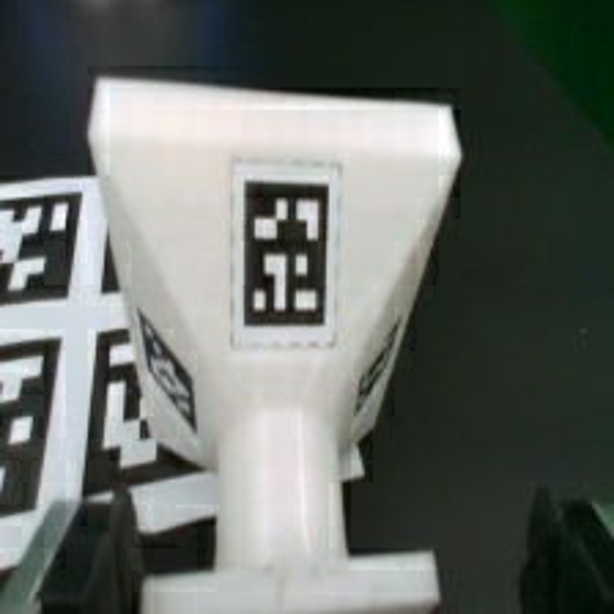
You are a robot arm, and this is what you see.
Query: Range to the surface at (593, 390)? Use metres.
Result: 0.19 metres
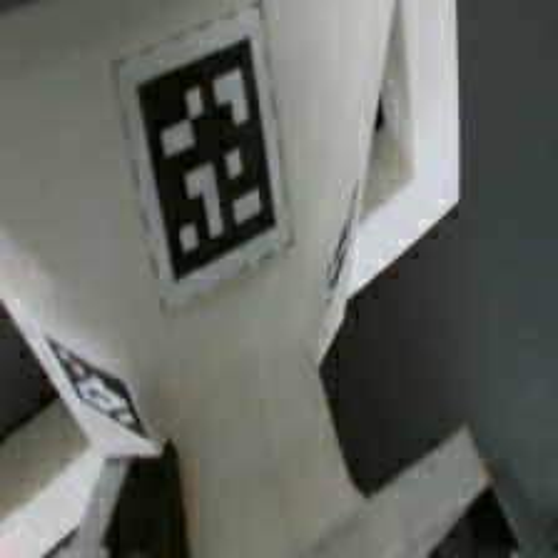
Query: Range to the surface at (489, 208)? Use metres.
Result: 0.23 metres
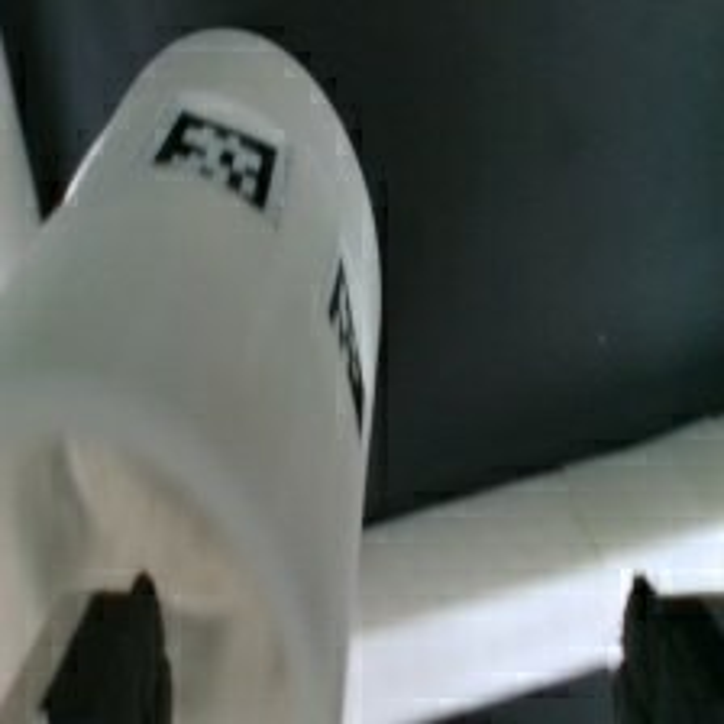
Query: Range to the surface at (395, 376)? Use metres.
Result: 0.16 metres
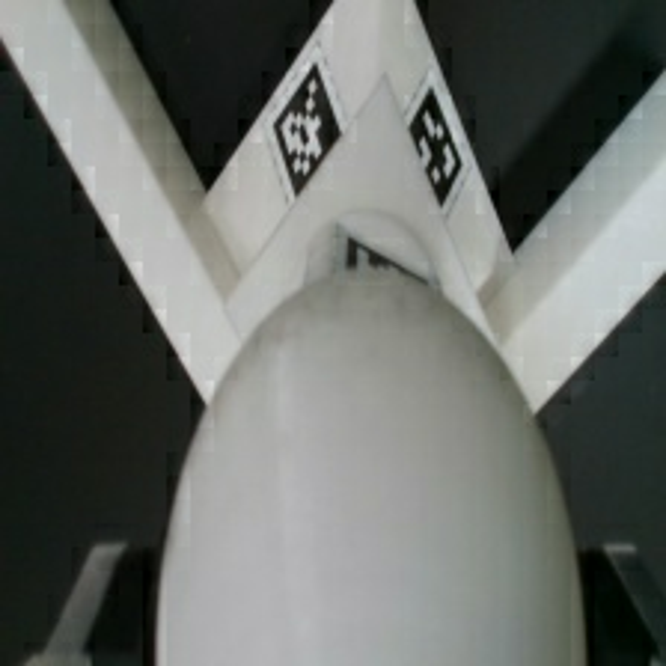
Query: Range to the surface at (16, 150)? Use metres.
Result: 0.18 metres
